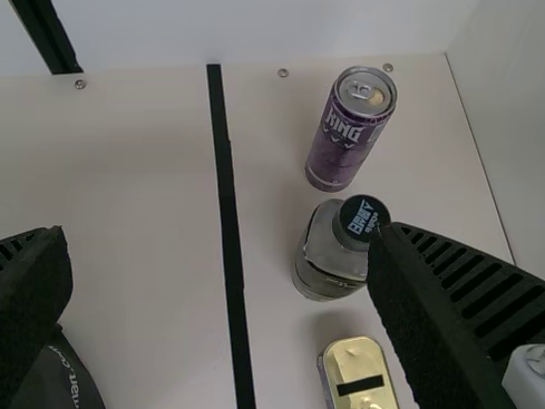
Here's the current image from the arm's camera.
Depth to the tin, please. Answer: About 38.1 centimeters.
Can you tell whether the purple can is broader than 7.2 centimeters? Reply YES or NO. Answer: NO.
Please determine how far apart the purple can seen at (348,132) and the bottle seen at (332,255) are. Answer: About 11.6 centimeters.
